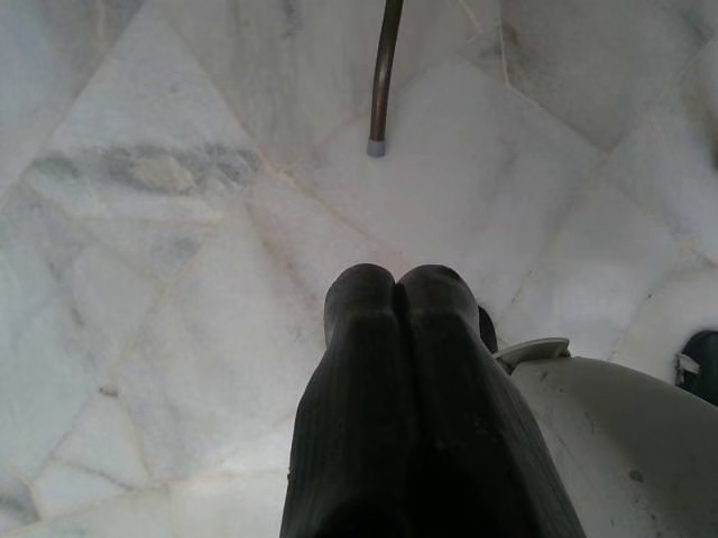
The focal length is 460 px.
Q1. How far away from the viewer does the spot at (336, 200) sit? Round it.
A1. 0.62 metres

Q2. What's the depth to the spot at (233, 18)? Round it.
A2. 0.65 metres

Q3. does the spot at (597, 336) exceed 1 metre in distance from the camera
A3. No

Q4. What's the depth to the spot at (622, 117)? Round it.
A4. 0.59 metres

Q5. What depth would a depth sensor at the camera report for the spot at (165, 448)? Round it.
A5. 0.65 metres

Q6. Is the spot at (169, 94) nearer than 2 metres to the camera or not?
A6. Yes

